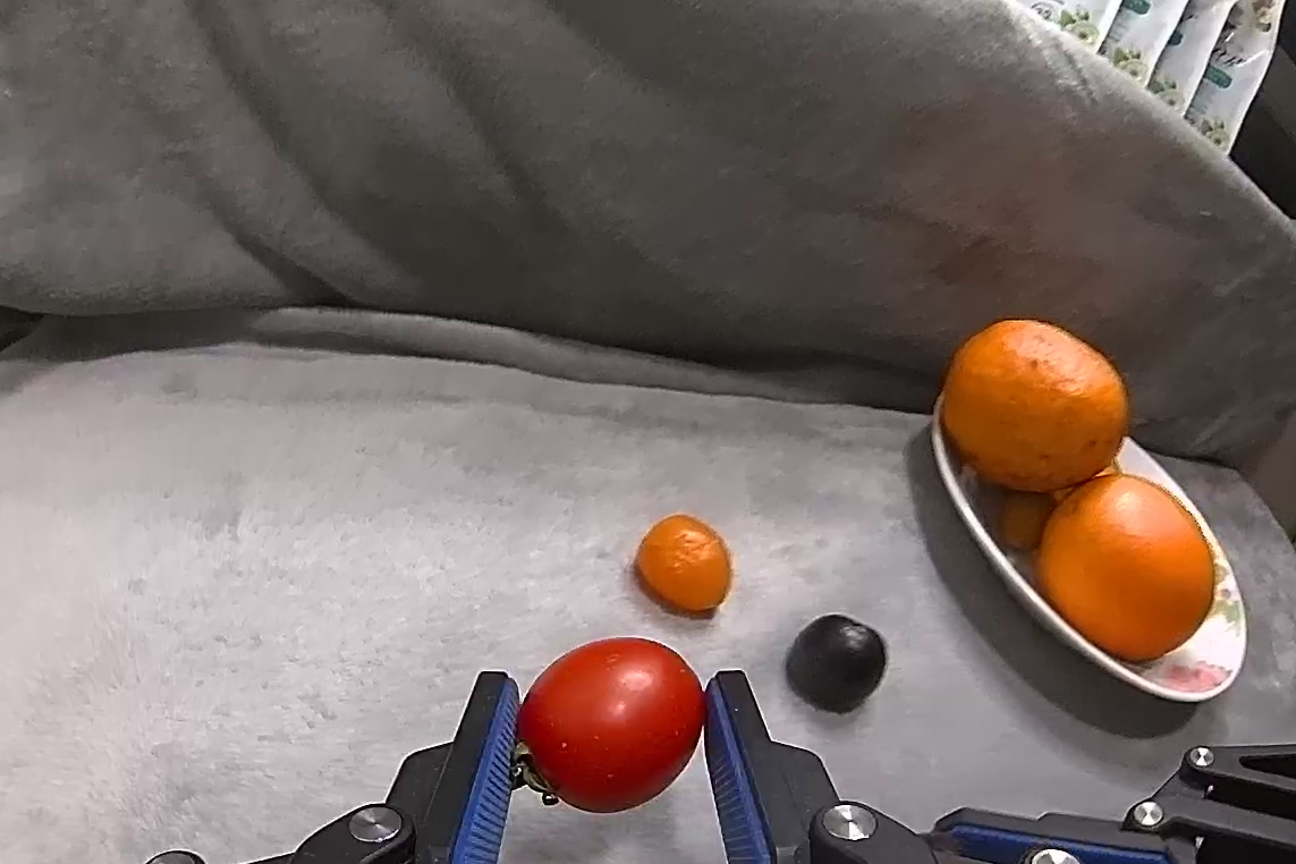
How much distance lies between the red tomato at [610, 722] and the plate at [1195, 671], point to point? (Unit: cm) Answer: Roughly 24.4cm.
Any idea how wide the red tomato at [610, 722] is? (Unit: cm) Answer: I'd estimate 3.1cm.
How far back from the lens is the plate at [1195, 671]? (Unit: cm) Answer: It's roughly 19.6cm from the lens.
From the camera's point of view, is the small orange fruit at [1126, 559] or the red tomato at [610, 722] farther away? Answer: It would be the small orange fruit.
